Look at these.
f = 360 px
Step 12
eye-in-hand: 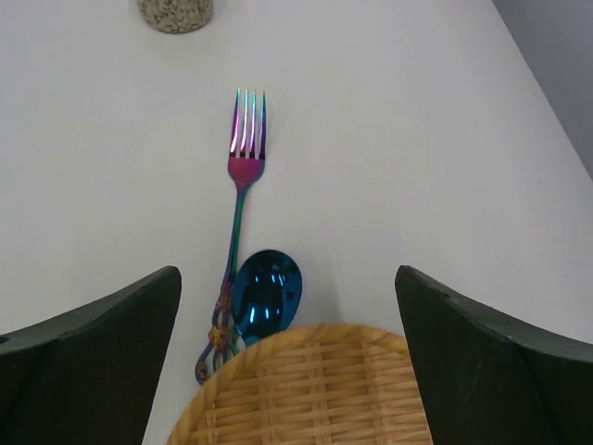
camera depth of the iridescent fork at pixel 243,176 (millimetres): 254
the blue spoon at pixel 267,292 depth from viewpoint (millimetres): 200
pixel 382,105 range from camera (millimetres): 298
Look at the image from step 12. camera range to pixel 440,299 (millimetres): 108
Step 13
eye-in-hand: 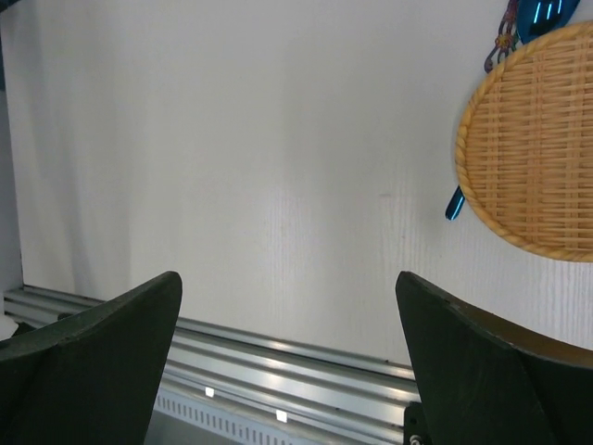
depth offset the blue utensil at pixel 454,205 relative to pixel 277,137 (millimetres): -81
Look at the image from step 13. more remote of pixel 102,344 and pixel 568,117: pixel 568,117
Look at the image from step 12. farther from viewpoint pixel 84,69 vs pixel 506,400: pixel 84,69
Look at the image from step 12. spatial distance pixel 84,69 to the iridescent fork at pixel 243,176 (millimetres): 168
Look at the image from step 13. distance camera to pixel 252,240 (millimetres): 445
